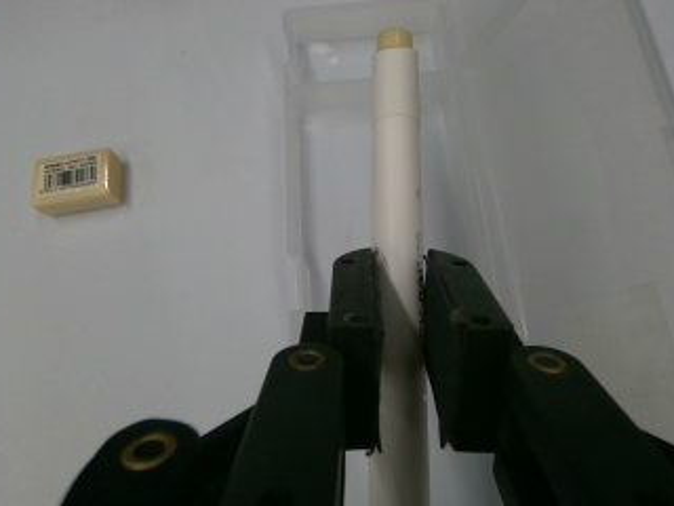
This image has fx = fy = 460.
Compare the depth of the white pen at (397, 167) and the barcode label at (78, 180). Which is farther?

the barcode label

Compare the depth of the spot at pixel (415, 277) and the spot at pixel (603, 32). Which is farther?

the spot at pixel (603, 32)

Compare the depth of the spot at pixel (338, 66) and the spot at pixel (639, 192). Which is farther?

the spot at pixel (338, 66)

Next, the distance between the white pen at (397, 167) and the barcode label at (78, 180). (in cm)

roughly 15.7 cm

